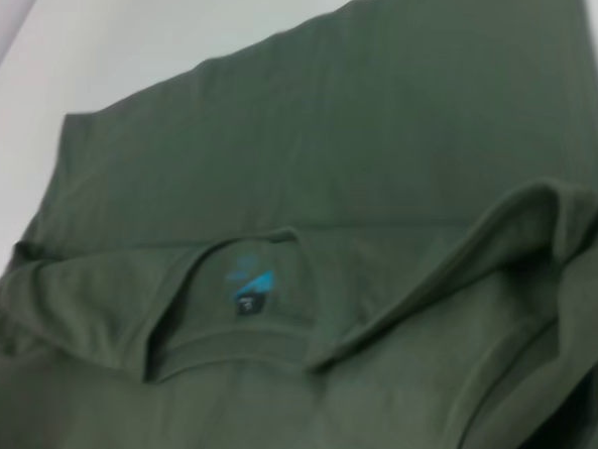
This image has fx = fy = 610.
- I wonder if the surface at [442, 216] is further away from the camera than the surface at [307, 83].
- Nope.
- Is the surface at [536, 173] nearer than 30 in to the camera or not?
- Yep.
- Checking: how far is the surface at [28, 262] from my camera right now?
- Looks like 21.6 in.
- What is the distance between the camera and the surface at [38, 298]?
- It's about 19.7 in away.
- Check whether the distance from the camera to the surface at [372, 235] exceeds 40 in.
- Nope.
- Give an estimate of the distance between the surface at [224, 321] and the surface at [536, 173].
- About 8.2 in.
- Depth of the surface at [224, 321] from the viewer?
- Roughly 15.6 in from the viewpoint.
